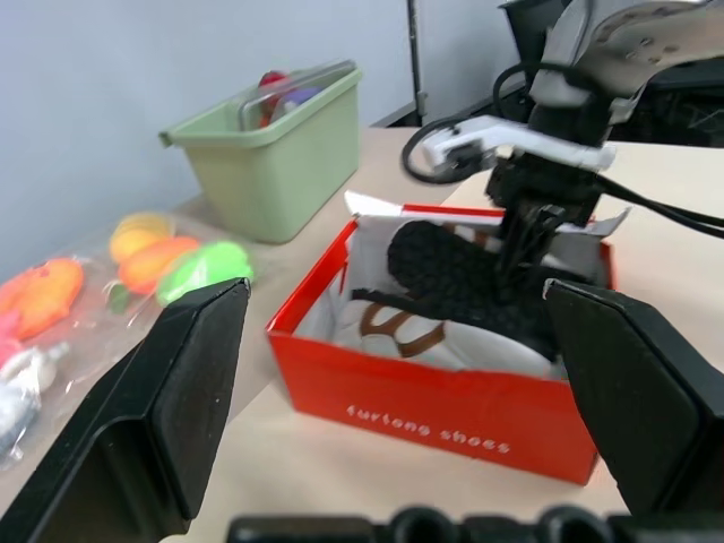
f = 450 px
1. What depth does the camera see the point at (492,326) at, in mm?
The point at (492,326) sits about 267 mm away.
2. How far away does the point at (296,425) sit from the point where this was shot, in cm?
The depth is 32 cm.
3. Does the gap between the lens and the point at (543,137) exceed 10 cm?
yep
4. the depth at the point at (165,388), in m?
The depth is 0.06 m.
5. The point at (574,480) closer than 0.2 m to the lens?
nope
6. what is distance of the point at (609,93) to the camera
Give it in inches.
Approximately 9 in.
